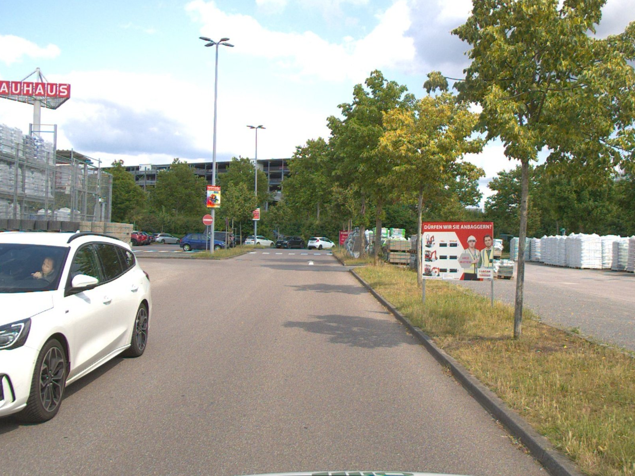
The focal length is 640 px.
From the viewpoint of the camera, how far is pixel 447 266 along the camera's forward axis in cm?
1171

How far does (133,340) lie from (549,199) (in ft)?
146

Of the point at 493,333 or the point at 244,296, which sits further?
the point at 244,296

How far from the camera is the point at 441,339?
29.0 ft

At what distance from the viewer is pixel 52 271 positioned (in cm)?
791

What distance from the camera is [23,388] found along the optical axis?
4974 millimetres

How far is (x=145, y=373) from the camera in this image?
23.4 ft

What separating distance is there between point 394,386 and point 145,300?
3.27 metres

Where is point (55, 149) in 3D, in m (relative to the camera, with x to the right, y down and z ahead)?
(-10.92, -3.53, 26.93)

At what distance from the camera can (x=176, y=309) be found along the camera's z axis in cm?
1293

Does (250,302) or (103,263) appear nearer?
(103,263)

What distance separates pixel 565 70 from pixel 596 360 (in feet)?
11.1

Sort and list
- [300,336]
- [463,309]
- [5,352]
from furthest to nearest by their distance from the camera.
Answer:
[463,309] → [300,336] → [5,352]

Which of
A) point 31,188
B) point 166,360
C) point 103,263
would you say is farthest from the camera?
point 31,188

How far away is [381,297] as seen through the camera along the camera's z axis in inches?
595

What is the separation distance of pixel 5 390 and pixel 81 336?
101 centimetres

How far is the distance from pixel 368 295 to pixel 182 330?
731 cm

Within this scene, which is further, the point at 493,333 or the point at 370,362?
the point at 493,333

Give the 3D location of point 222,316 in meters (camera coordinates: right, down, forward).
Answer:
(-1.77, 1.39, 11.91)

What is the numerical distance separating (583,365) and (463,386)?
1353 mm

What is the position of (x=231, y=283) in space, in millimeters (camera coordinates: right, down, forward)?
(-2659, 1344, 19980)

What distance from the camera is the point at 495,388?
618cm

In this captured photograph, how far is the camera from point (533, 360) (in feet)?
23.6
